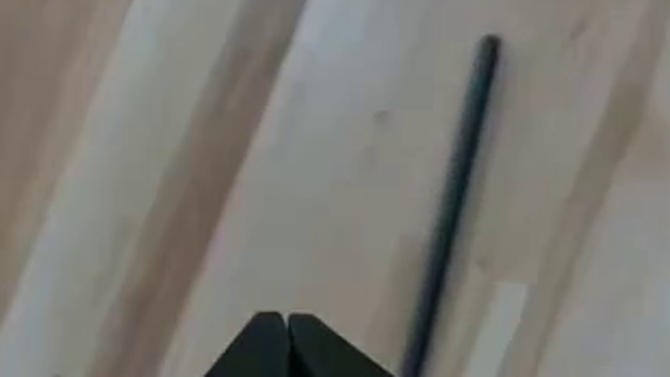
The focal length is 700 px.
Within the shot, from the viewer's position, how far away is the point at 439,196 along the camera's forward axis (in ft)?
0.659

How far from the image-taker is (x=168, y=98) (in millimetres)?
187

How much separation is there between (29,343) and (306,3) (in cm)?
11.9

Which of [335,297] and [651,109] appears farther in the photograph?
[651,109]

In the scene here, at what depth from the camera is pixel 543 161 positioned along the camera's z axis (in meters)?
0.207

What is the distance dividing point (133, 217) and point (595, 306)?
13.1 cm

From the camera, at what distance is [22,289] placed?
6.97 inches

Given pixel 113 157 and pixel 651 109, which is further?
pixel 651 109

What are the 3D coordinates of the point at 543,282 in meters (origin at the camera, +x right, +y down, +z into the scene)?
(0.057, 0.027, 0.206)

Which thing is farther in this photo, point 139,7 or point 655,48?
point 655,48

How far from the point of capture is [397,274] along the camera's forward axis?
19.8 cm

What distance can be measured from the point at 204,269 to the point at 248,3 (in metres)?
0.073

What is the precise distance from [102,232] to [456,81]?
106 millimetres

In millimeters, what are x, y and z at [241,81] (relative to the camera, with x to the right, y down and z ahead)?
(-26, -29, 191)

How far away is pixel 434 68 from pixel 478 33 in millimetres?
16

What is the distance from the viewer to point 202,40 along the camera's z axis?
19.0 centimetres

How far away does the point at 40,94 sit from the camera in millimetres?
180

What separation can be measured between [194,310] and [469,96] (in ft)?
0.315

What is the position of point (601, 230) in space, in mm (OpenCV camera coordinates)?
(74, 12, 210)

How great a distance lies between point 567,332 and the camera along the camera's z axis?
0.206 m

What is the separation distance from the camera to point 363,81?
0.649 feet
